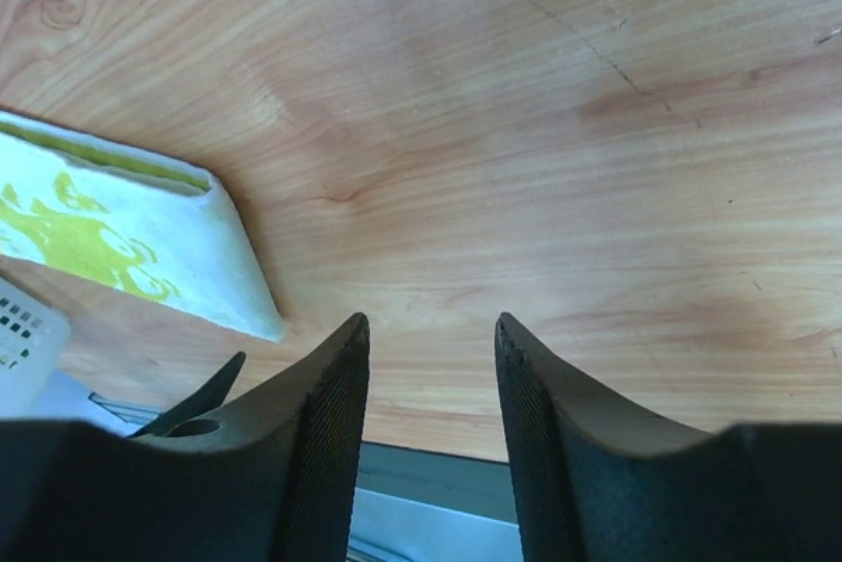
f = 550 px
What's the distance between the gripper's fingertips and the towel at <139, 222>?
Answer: 196 mm
